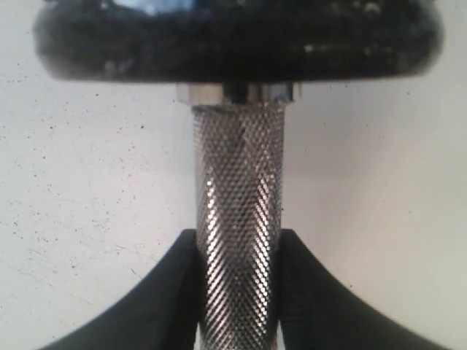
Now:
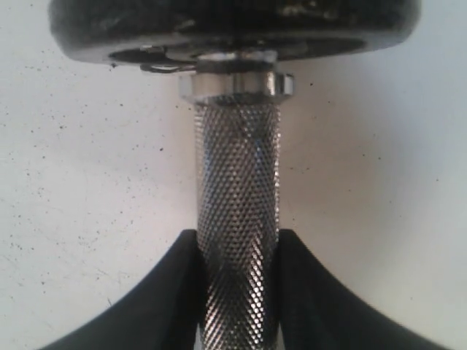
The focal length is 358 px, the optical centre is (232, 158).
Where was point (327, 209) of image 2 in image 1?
[309, 146]
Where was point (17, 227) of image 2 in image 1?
[38, 224]
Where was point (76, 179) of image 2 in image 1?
[76, 170]
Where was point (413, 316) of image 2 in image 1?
[416, 229]
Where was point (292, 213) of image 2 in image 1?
hidden
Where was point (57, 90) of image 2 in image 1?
[39, 94]
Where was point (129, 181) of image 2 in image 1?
[122, 161]
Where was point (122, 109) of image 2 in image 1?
[99, 98]
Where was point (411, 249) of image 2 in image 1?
[398, 165]
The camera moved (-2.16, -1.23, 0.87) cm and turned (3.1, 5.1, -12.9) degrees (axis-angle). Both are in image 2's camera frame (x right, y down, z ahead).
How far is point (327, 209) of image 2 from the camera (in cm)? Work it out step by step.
In image 1: (309, 146)
Lens distortion: small
Corrected for the turn = (309, 146) rotated by (-3.1, -5.1, 12.9) degrees = (275, 179)
Disparity in x = 275 - 327 = -52 px
Pixels from centre = 275 - 232 = 43 px
Depth = (focal length * move right - pixels from centre * move ahead) / disparity = (358 * (-2.16) - 43 * 0.87) / (-52) = (-773.28 - 37.41) / (-52) = -810.69 / (-52) = 15.6 cm
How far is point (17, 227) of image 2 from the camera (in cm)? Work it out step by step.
In image 1: (38, 224)
Lens distortion: small
Corrected for the turn = (38, 224) rotated by (-3.1, -5.1, 12.9) degrees = (-20, 197)
Disparity in x = -20 - 17 = -37 px
Pixels from centre = -20 - 232 = -252 px
Depth = (focal length * move right - pixels from centre * move ahead) / disparity = (358 * (-2.16) - (-252) * 0.87) / (-37) = (-773.28 - (-219.24)) / (-37) = -554.04 / (-37) = 15.0 cm
